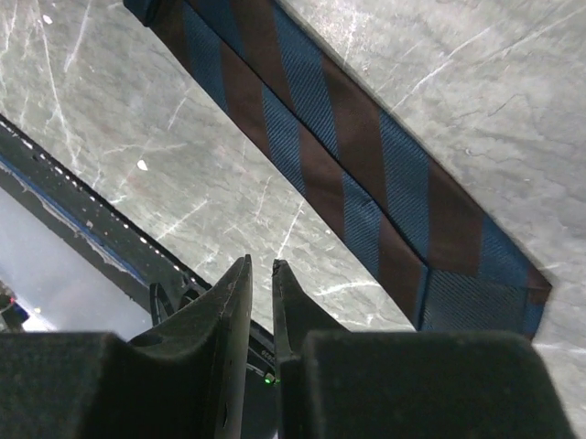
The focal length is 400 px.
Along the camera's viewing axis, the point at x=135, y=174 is 28.9 centimetres out.
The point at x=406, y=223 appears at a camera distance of 18.6 centimetres.
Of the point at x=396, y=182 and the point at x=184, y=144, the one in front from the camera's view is the point at x=396, y=182.
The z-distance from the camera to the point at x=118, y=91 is 24.6 centimetres.
